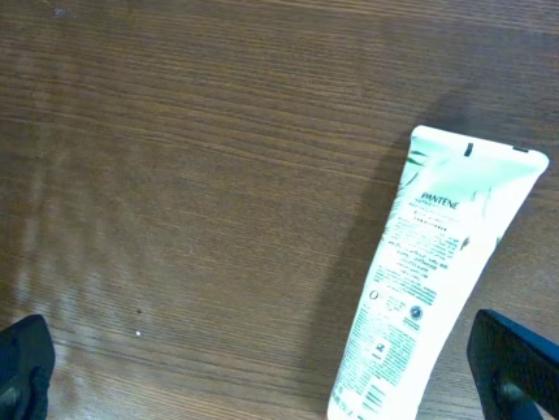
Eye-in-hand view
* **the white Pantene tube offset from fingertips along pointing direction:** 5.5 in
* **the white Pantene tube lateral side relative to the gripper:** right
